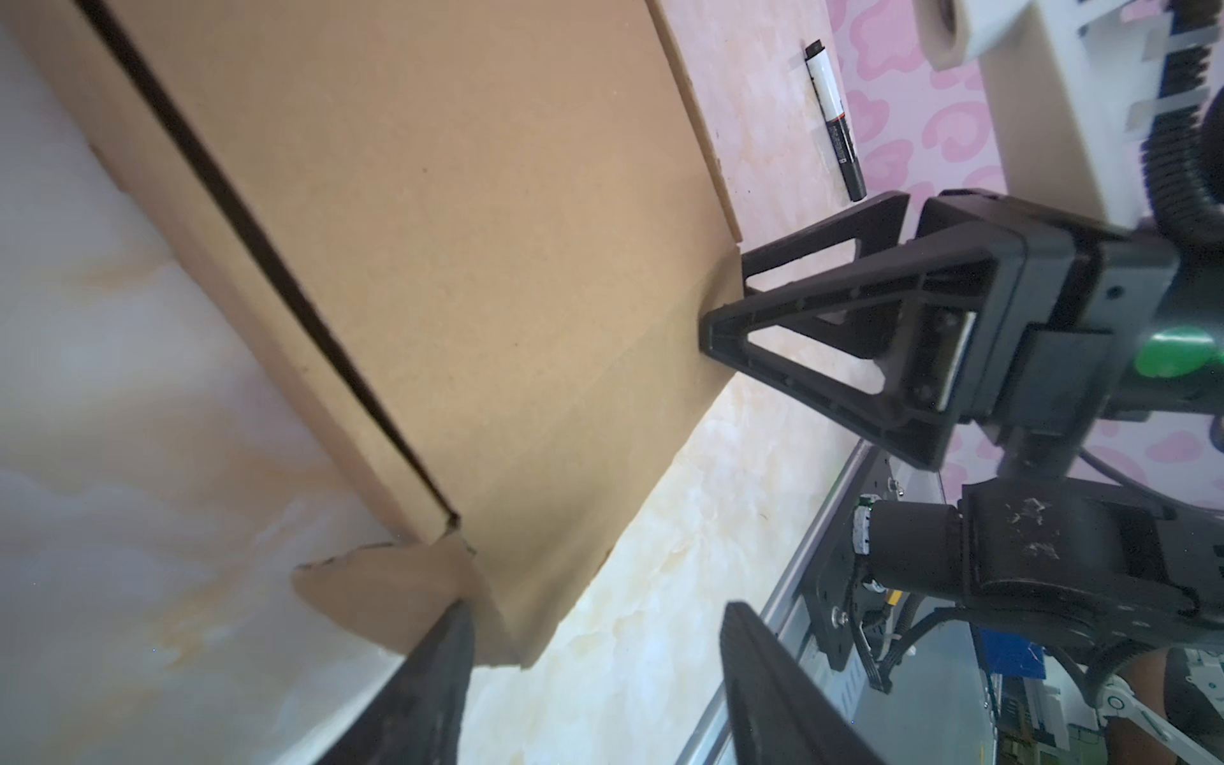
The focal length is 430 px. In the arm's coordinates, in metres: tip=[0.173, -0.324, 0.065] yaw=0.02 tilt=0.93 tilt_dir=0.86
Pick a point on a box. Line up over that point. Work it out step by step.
Box: at (422, 182)
Spot straight below the gripper: (559, 616)
Gap right in the image ~ -0.041 m
Gap up in the image ~ 0.085 m
Image right, in the arm's axes = (cos(yaw), sin(yaw)) = (cos(0.02), sin(0.02)) = (1.000, 0.020)
Image up, in the arm's axes = (-sin(yaw), cos(yaw)) = (-0.020, 1.000)
Move = gap right * image right + gap up * image up = -0.041 * (1.000, 0.020) + 0.085 * (-0.020, 1.000) = (-0.043, 0.084) m
Goal = tip + move = (0.173, -0.324) + (-0.043, 0.084) = (0.130, -0.240) m
Length of the move = sqrt((-0.043)**2 + 0.084**2) = 0.094 m
Lined up to begin with (within 0.02 m)? 0.094 >= 0.02, so no
